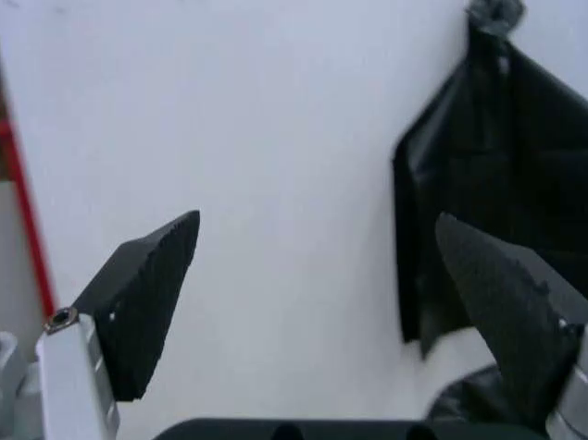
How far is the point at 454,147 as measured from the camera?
18.39 inches

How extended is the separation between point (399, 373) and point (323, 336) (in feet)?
0.512

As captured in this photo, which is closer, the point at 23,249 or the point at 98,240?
the point at 98,240

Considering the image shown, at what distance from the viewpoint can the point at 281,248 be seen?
53.0cm

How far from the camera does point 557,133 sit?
0.436 m

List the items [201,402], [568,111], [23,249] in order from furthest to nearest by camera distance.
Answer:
[23,249] → [201,402] → [568,111]

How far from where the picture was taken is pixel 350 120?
1.617 feet

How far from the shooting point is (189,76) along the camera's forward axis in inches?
19.13

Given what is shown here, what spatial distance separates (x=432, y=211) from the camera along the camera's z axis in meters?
0.463

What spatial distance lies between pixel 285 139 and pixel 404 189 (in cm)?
20.3

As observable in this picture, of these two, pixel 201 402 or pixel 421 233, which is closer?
pixel 421 233

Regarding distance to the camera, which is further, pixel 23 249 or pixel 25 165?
pixel 23 249

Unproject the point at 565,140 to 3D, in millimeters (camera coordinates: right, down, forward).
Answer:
(392, -86, 433)

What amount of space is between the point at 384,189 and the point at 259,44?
0.272 metres

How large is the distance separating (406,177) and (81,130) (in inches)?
21.09

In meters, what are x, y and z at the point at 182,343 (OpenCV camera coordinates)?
(-0.209, 0.175, 0.562)

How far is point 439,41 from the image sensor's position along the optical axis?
0.471 meters

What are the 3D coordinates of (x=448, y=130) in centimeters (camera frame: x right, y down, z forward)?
(23.6, -10.2, 45.7)

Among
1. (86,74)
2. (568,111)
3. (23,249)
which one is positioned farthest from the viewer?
(23,249)

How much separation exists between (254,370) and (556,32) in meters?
0.658

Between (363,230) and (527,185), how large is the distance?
259 mm

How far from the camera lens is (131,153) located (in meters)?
0.506

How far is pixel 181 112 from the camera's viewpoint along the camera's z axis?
49.5 centimetres
